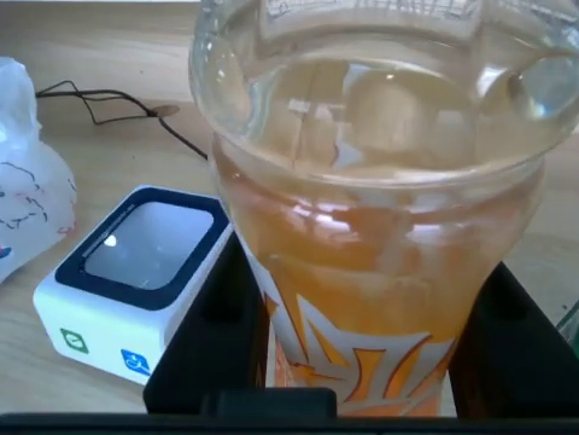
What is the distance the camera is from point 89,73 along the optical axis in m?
0.648

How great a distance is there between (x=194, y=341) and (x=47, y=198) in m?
0.348

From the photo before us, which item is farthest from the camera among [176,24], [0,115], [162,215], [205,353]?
[176,24]

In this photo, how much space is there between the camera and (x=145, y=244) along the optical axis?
0.259 metres

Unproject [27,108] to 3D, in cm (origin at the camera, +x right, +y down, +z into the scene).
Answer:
(-24.9, -10.4, 39.9)

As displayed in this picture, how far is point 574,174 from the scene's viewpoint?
38.9cm

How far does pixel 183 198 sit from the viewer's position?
0.928ft

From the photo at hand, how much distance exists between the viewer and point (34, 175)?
0.361m

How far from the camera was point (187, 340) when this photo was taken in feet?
0.261

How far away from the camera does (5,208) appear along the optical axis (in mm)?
327

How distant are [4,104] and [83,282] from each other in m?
0.251

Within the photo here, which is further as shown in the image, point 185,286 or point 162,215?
point 162,215

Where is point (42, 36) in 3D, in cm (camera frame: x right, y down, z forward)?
(-37.3, -27.4, 63.4)

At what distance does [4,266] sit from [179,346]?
297 mm

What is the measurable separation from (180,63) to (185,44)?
0.031 m

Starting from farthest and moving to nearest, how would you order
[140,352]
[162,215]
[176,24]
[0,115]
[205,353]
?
1. [176,24]
2. [0,115]
3. [162,215]
4. [140,352]
5. [205,353]

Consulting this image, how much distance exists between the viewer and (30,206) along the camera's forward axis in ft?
1.138

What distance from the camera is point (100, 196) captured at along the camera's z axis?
0.426 metres

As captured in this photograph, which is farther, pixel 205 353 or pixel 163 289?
pixel 163 289

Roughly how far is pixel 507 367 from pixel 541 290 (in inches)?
10.00

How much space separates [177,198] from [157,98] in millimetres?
413

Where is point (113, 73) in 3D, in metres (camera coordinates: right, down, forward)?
(-0.269, -0.222, 0.636)
